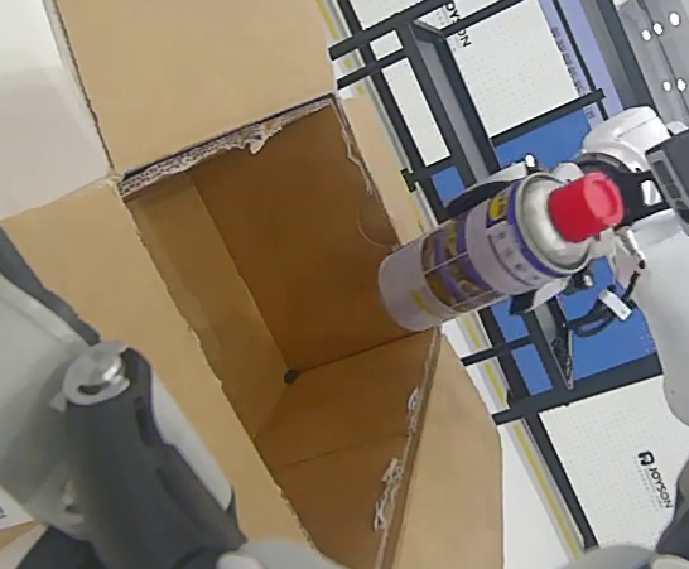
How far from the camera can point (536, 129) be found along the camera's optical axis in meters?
2.989

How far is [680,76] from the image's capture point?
5.768 m

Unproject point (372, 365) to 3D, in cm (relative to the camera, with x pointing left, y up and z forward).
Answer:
(-2.6, -7.0, 55.0)

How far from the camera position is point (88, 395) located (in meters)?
0.086

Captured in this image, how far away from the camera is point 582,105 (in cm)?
287.3

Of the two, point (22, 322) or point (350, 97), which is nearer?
point (22, 322)

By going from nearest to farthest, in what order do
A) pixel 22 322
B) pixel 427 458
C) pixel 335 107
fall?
pixel 22 322 < pixel 427 458 < pixel 335 107

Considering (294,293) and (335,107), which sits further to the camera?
(294,293)

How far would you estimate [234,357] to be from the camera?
534 millimetres

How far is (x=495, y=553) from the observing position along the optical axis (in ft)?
1.427

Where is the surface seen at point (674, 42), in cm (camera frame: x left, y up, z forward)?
(-348.2, 255.0, 568.8)

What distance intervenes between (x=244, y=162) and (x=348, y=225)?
0.106 metres

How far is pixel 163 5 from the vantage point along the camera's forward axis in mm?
263

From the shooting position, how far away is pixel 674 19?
561.8 centimetres

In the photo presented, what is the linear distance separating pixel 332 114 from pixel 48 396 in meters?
0.447

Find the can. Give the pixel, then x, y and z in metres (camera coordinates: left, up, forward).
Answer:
(466, 264), at (-0.075, 0.012, 0.372)

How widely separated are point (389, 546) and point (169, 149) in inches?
9.10

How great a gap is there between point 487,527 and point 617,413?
294.6 cm

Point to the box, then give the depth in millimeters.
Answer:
(181, 25), 274 millimeters
